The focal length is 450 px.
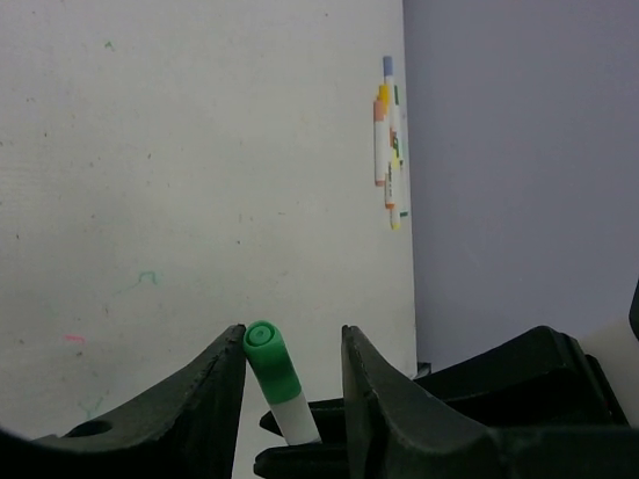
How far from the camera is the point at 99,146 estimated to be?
10.82 inches

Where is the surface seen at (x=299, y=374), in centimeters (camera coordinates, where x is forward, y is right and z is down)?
(45.8, -2.0, 13.8)

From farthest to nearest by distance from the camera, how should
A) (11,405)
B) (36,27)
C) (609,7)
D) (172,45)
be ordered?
(609,7) → (172,45) → (36,27) → (11,405)

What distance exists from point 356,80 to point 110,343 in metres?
0.467

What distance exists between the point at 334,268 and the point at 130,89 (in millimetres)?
304

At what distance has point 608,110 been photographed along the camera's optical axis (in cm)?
67.9

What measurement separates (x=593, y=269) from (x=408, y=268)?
28.6 cm

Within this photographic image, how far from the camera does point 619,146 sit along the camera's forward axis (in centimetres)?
67.3

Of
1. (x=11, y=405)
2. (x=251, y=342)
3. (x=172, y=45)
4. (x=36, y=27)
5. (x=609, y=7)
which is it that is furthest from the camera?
(x=609, y=7)

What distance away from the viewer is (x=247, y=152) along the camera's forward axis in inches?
15.76

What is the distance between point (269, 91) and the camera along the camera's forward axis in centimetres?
43.3

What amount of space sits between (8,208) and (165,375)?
145mm

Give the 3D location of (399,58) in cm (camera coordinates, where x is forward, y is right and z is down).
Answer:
(76.0, 13.4, -30.1)

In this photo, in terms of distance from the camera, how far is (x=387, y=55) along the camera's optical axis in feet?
2.331

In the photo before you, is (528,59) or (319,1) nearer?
(319,1)

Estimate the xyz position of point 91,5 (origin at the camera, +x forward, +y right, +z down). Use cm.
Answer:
(27.4, -13.7, -14.0)

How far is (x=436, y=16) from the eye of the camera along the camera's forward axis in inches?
31.45

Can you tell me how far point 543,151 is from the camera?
28.50 inches

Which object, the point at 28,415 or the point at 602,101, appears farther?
the point at 602,101

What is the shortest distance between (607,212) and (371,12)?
1.528 ft

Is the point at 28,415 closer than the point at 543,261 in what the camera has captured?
Yes

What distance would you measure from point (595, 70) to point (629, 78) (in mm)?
47

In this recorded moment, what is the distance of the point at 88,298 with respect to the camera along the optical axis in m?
0.263
